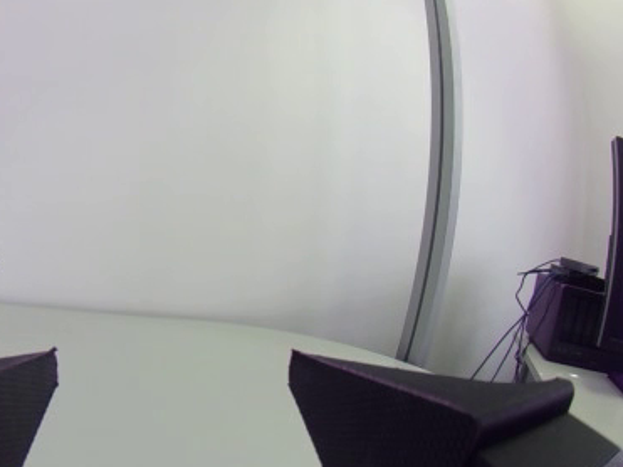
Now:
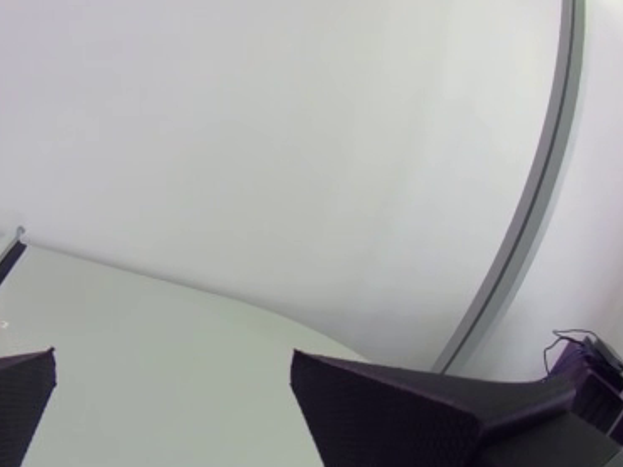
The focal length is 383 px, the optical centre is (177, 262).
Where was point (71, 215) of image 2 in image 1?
[33, 268]
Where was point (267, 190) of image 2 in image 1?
[204, 210]
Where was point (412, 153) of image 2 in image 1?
[326, 149]
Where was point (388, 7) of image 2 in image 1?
[275, 31]
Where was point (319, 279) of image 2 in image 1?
[273, 284]
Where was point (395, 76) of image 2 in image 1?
[293, 86]
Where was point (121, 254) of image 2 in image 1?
[84, 297]
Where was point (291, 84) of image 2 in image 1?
[205, 114]
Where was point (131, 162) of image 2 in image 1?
[80, 208]
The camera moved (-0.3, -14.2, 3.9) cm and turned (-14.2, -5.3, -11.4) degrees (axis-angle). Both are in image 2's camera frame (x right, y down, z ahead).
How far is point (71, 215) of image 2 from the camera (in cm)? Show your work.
In image 1: (33, 268)
Lens distortion: too large to triangulate
Depth ≈ 73.8 cm
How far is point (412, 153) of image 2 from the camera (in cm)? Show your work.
In image 1: (326, 149)
Lens distortion: too large to triangulate
Depth ≈ 64.1 cm
